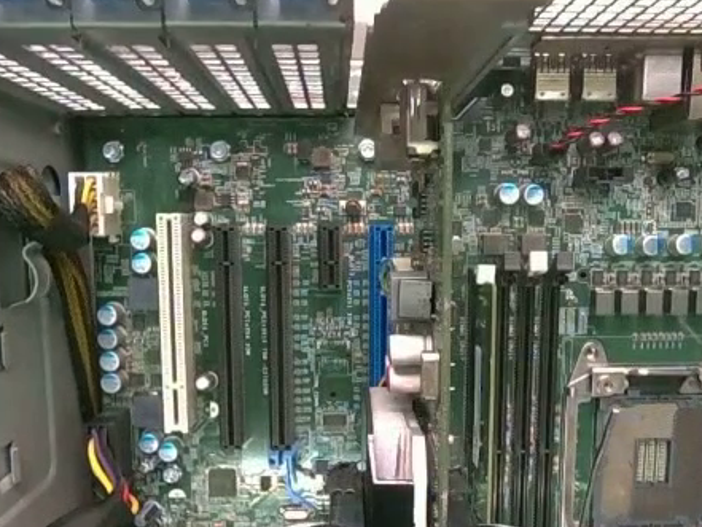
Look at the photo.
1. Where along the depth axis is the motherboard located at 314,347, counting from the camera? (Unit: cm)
25 cm.
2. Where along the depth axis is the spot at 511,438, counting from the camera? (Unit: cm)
26 cm.
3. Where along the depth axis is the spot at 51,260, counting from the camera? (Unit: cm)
23 cm.
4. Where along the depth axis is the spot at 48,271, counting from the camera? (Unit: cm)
21 cm.
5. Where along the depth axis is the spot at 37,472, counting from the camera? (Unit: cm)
21 cm.
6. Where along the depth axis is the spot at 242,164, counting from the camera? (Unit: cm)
25 cm.
